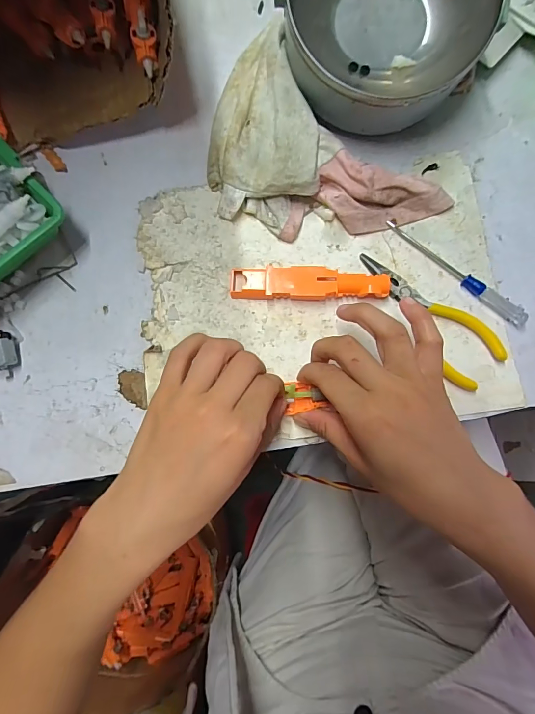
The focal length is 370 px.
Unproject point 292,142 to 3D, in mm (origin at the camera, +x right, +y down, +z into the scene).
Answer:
(19, -162, 283)

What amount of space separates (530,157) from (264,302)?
24.8 centimetres

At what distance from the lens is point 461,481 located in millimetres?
203

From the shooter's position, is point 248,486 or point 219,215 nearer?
point 219,215

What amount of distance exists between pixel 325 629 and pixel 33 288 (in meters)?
0.395

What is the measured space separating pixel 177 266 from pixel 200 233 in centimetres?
3.4

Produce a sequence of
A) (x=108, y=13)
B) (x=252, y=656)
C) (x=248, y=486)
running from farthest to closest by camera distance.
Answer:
(x=248, y=486) → (x=252, y=656) → (x=108, y=13)

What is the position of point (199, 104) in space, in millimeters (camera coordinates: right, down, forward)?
(-58, -212, 315)

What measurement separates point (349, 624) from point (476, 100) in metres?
0.475

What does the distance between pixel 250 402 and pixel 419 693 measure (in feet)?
0.912

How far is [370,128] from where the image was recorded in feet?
0.969

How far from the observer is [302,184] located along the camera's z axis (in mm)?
280

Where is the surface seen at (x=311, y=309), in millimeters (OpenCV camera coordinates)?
(34, -37, 291)

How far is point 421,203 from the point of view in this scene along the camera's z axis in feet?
0.970

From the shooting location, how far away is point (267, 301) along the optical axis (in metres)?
0.292

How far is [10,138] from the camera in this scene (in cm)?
29.9

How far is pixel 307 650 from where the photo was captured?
0.346 metres

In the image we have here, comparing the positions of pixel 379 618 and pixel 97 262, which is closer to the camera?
pixel 97 262

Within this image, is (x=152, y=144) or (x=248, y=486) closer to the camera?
(x=152, y=144)

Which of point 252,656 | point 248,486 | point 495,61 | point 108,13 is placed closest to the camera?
point 108,13

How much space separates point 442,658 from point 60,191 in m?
0.503

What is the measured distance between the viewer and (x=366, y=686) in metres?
0.299

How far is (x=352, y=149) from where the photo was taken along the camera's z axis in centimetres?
31.0
